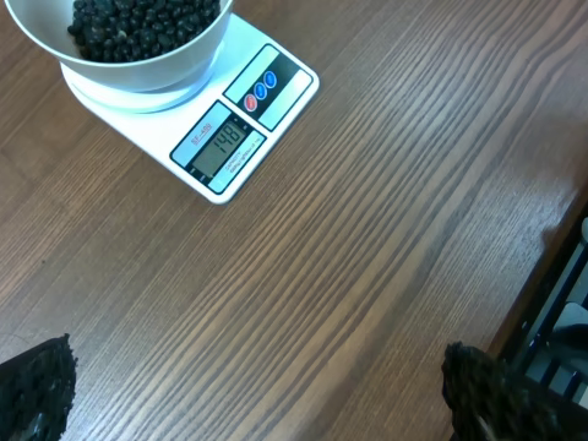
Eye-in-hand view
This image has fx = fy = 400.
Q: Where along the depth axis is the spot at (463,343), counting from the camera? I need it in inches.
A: The camera sees the spot at (463,343) at a depth of 13.3 in.
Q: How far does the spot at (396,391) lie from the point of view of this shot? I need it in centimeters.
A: From where the picture was taken, the spot at (396,391) is about 32.3 cm away.
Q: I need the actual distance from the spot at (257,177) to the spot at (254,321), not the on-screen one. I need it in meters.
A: The distance separating the spot at (257,177) and the spot at (254,321) is roughly 0.124 m.
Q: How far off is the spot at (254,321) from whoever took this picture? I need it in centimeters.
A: In camera coordinates, the spot at (254,321) has a depth of 32.4 cm.
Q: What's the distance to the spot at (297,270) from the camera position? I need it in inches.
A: The distance from the camera to the spot at (297,270) is 13.3 in.
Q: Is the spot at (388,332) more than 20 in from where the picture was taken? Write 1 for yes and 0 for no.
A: 0
